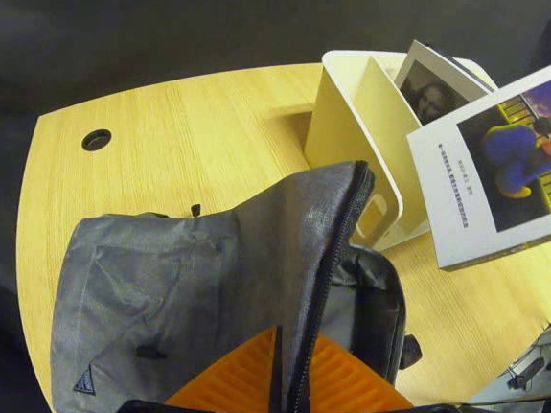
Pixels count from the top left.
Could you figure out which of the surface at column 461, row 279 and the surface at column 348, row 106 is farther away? surface at column 461, row 279
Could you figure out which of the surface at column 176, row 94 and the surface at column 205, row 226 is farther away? surface at column 176, row 94
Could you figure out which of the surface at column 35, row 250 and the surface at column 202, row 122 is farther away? surface at column 202, row 122
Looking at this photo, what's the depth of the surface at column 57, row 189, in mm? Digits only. 421
